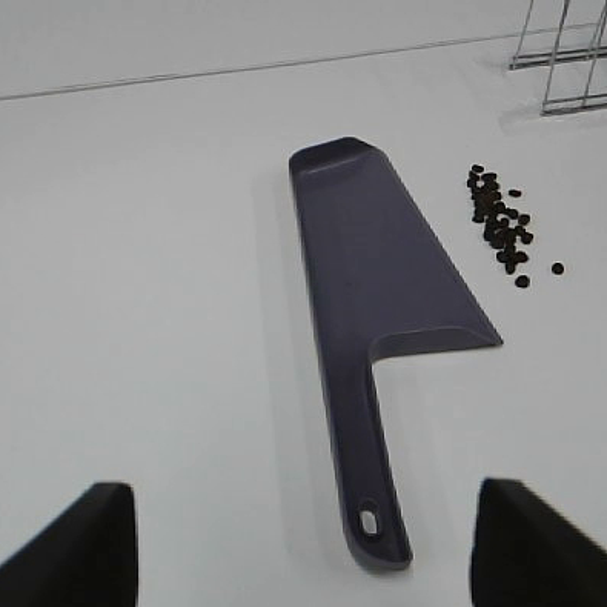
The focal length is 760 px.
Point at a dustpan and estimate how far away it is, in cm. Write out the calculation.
Pixel: (375, 262)
Opposite edges: (318, 362), (499, 335)
Apparent size = √((499 - 318)² + (362 - 335)²) = 183 px
Physical size ≈ 11.6 cm
Depth = focal length · physical size / apparent size = 760 · 11.6 / 183 = 48.2 cm
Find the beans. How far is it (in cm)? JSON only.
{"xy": [501, 223], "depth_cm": 54.2}
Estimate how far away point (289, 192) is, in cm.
57.7
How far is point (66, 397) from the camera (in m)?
0.453
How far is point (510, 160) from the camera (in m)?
0.597
